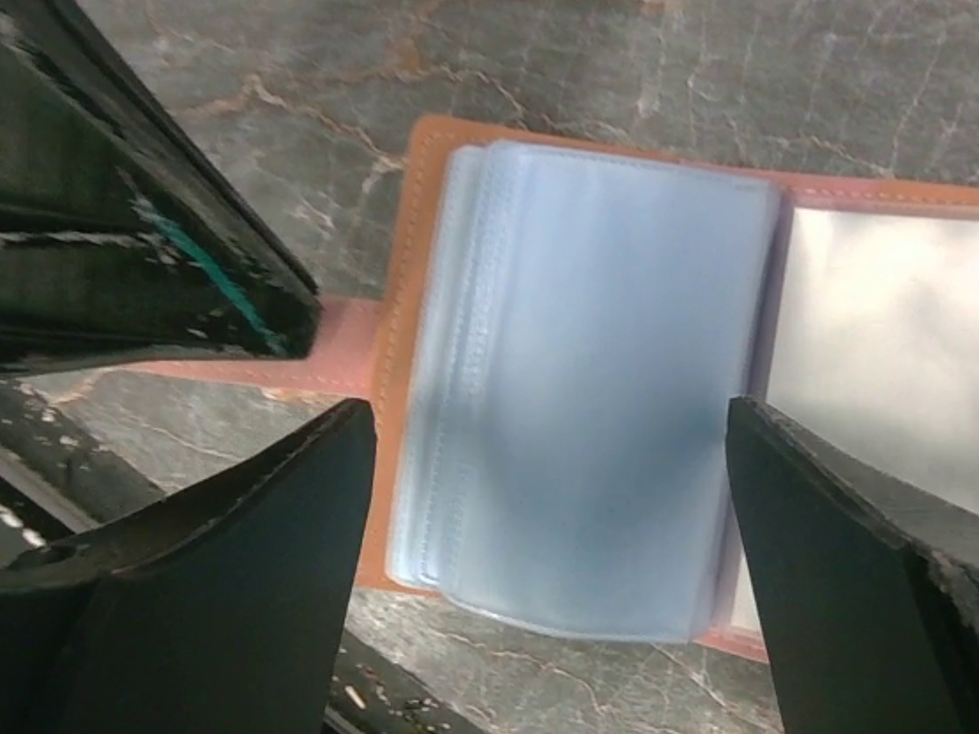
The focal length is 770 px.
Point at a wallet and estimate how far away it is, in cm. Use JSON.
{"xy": [629, 287], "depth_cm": 14.6}
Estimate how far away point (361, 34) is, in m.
0.20
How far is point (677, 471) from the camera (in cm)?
14.9
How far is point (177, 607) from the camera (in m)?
0.07
